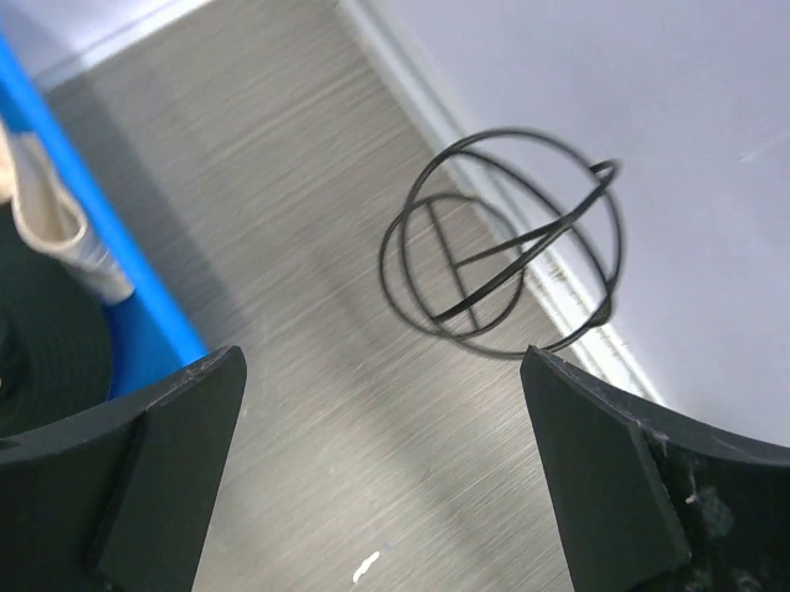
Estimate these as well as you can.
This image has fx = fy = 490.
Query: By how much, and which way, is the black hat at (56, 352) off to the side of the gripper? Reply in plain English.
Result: The left-right offset of the black hat at (56, 352) with respect to the end effector is 9.9 inches left.
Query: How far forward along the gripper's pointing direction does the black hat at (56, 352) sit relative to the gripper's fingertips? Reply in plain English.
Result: Looking down the gripper's axis, the fingertips are behind the black hat at (56, 352) by 4.9 inches.
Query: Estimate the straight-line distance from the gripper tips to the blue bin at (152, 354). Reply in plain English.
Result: Distance from the claw tips to the blue bin at (152, 354) is estimated at 14.1 inches.
